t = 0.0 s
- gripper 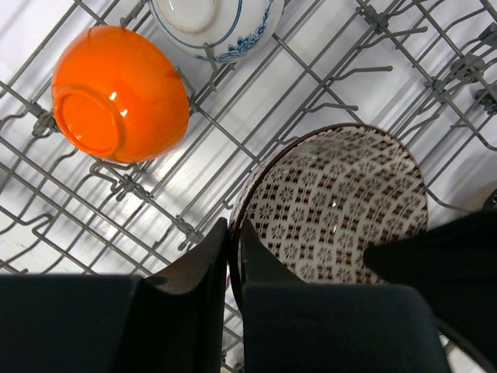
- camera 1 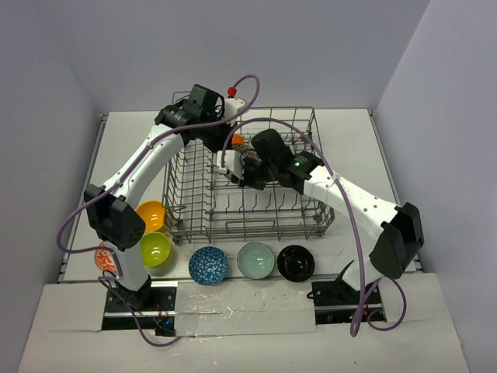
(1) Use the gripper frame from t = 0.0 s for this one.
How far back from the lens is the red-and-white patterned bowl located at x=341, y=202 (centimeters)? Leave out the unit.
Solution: 19.7
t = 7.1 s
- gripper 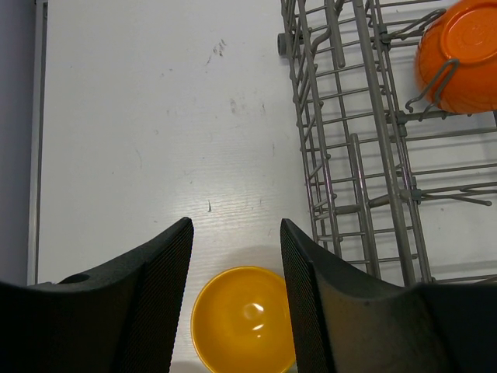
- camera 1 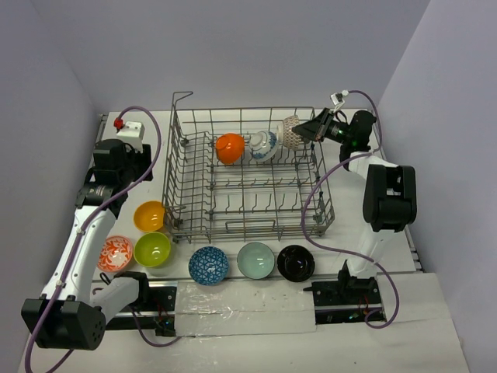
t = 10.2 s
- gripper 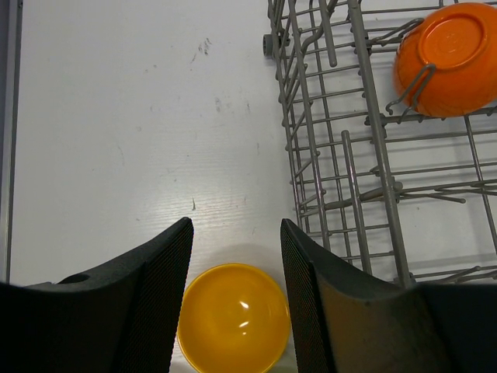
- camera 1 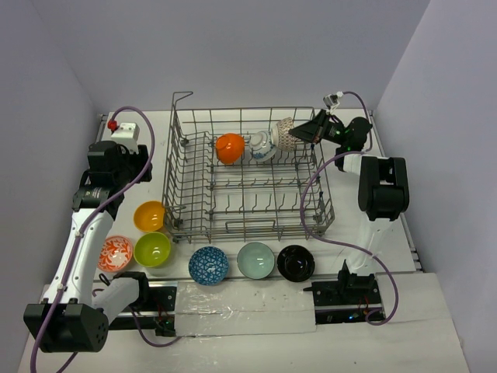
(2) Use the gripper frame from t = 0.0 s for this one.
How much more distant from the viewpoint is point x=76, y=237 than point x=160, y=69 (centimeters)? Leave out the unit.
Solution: 10.5
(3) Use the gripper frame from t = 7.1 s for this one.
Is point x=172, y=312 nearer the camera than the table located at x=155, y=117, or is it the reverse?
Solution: point x=172, y=312
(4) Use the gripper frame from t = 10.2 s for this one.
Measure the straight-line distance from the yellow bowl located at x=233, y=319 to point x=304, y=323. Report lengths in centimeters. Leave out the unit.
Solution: 26.3
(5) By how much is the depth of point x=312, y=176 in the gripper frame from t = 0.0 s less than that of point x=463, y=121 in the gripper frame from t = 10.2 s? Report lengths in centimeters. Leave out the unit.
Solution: 18.5
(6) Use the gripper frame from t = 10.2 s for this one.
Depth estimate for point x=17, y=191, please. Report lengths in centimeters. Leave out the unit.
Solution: 36.9
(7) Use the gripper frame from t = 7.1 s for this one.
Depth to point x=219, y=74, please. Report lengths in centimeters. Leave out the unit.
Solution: 39.8
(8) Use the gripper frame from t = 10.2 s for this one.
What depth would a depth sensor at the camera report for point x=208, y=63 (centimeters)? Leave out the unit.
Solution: 39.9
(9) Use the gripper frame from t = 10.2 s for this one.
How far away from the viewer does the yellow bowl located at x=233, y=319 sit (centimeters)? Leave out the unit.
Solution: 33.0
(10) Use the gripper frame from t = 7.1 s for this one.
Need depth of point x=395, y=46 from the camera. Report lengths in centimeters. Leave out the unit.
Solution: 36.8
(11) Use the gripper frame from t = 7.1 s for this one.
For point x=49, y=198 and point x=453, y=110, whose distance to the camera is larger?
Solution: point x=49, y=198
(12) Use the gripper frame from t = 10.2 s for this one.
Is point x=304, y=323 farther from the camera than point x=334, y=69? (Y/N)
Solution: N
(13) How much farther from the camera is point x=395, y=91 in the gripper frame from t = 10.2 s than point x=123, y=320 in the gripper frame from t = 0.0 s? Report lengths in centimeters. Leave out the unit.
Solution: 33.0
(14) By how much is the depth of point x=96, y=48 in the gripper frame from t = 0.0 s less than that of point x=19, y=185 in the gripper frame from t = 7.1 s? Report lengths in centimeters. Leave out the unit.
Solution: 18.2
